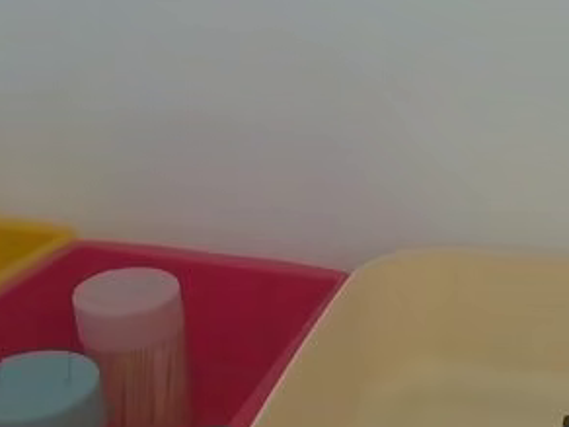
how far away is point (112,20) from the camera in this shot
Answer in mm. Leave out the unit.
461

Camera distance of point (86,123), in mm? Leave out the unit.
497

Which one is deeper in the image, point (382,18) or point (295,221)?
point (295,221)

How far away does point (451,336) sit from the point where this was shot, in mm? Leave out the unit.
401

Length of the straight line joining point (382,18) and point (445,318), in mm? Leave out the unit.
157

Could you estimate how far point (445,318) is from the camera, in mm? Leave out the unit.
399

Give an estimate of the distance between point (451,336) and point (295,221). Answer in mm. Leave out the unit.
117

